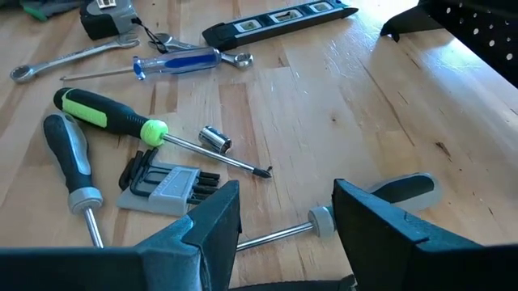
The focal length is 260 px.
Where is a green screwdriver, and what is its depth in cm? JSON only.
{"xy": [110, 115], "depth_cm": 22.8}
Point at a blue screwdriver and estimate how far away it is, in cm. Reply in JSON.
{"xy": [175, 63], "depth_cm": 29.0}
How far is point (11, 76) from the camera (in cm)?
28.4
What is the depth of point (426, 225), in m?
0.066
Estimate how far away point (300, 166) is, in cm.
22.9
